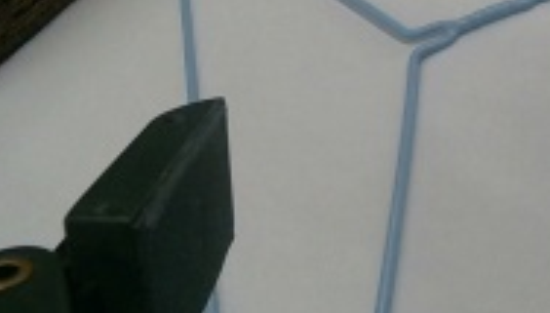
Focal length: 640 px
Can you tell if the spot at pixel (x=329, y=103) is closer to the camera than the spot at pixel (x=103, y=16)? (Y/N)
Y
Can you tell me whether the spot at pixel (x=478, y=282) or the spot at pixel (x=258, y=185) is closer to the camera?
the spot at pixel (x=478, y=282)
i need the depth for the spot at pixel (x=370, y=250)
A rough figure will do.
217 millimeters
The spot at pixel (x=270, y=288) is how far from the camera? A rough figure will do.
226 millimeters
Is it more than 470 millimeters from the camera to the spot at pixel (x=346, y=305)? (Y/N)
N
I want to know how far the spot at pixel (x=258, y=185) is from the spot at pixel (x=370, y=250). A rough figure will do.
57 millimeters
